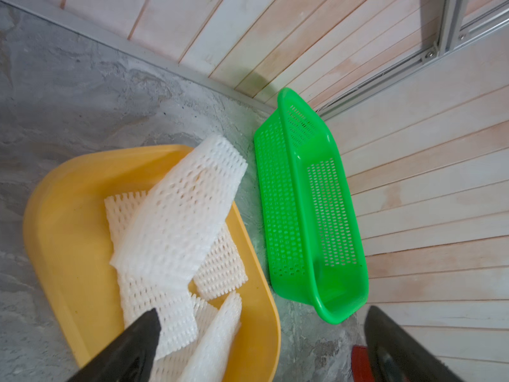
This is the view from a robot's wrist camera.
In three-dimensional space, how far apart are the yellow tub near x=66, y=232 and the green basket near x=312, y=280 in centimetres?
The green basket near x=312, y=280 lies at a distance from the yellow tub near x=66, y=232 of about 25.2 centimetres.

Compute the depth of the green basket in camera coordinates. (Unit: centimetres)
In camera coordinates, the green basket has a depth of 27.1 centimetres.

The length of the green basket is what in centimetres?
The object referred to as the green basket is roughly 33.8 centimetres long.

